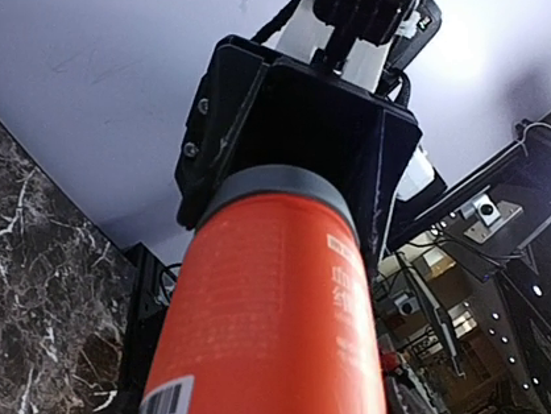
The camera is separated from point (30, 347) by 41.6 centimeters.
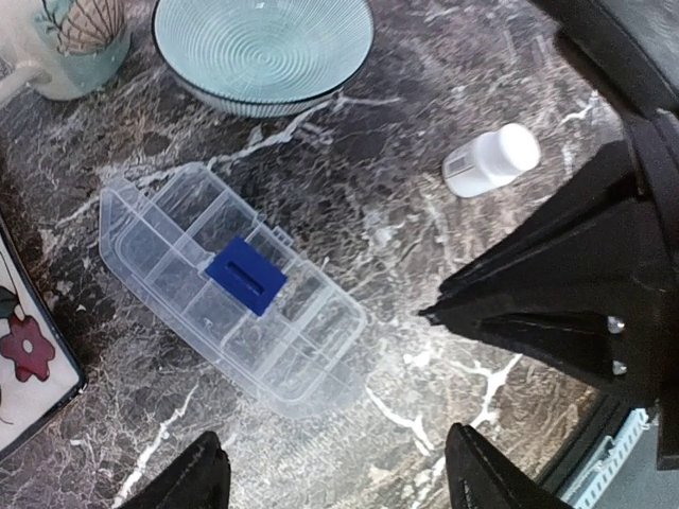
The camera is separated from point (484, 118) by 24.8 centimeters.
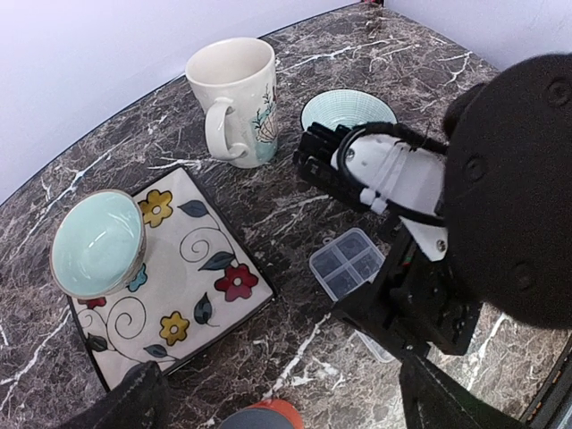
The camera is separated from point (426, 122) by 39.6 centimeters.
